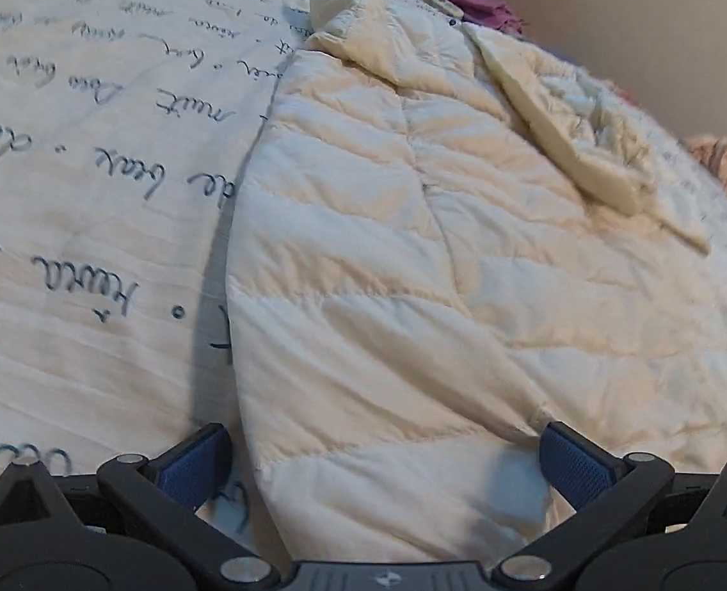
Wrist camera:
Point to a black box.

Can't see any black box.

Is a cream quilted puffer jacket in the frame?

Yes.

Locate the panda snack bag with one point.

Not visible.

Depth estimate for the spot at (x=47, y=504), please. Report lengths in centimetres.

6.7

